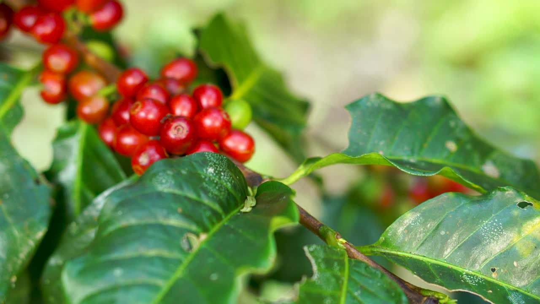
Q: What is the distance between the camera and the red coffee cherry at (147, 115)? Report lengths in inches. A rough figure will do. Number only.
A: 8
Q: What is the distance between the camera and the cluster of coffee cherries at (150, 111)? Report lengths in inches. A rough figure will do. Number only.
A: 8
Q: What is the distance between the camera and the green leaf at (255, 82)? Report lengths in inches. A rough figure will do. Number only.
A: 12
